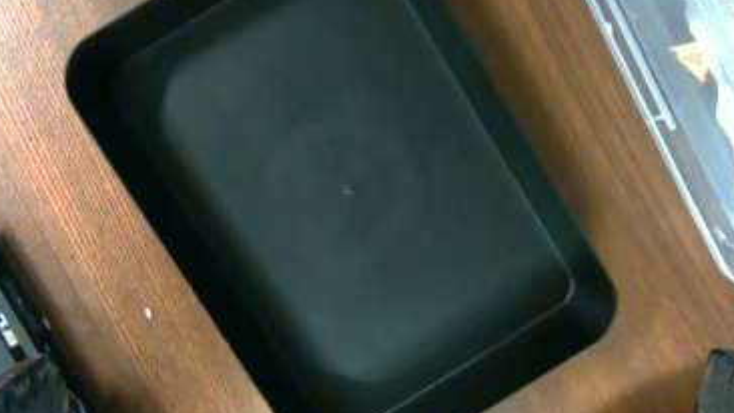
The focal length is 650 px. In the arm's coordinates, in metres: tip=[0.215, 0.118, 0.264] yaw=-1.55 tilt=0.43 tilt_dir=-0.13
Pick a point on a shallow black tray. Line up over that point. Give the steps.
Shallow black tray: pixel (303, 129)
Spot straight below the gripper: (353, 203)
Offset right in the image ≈ -0.028 m
Offset up in the image ≈ 0.042 m
Image right, in the arm's axes = (cos(yaw), sin(yaw)) = (cos(-1.55), sin(-1.55)) = (0.021, -1.000)
Image up, in the arm's axes = (-sin(yaw), cos(yaw)) = (1.000, 0.021)
Move = offset right * image right + offset up * image up = -0.028 * (0.021, -1.000) + 0.042 * (1.000, 0.021) = (0.041, 0.029) m
Goal = tip + move = (0.215, 0.118) + (0.041, 0.029) = (0.256, 0.147) m
Length of the move = sqrt(0.041^2 + 0.029^2) = 0.050 m
Lined up already (within 0.02 m)? 0.050 >= 0.02, so no
